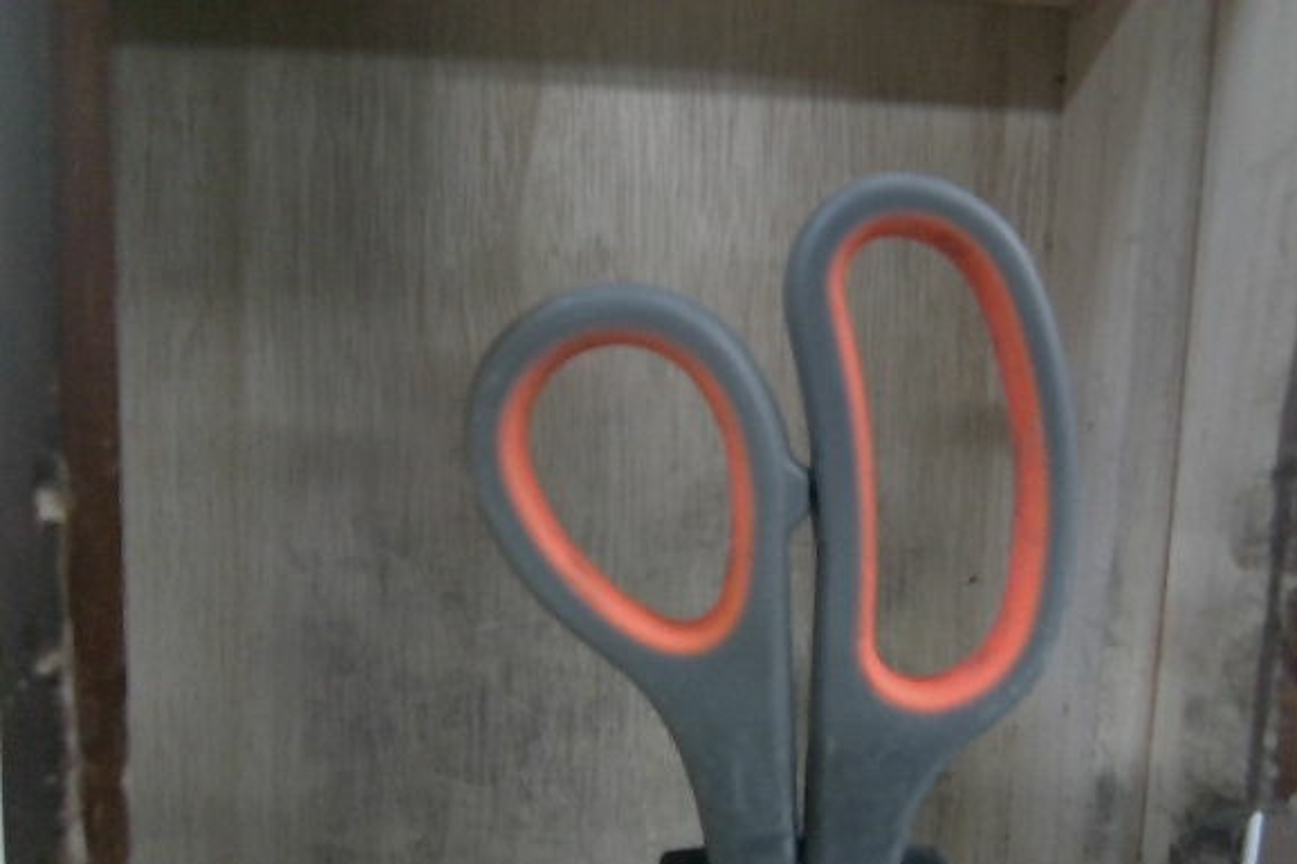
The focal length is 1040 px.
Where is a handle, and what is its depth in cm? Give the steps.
Location: (889, 728)
Opposite edges: (820, 567), (1069, 558)
Span in the image = sqrt((1069 - 820)^2 + (567 - 558)^2) = 249 px
Physical span: about 3.4 cm
Depth = focal length * physical span / span in the image = 1040 * 3.4 / 249 = 14.2 cm
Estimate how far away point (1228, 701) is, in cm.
15.6
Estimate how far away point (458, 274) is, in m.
0.194
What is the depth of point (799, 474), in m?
0.139
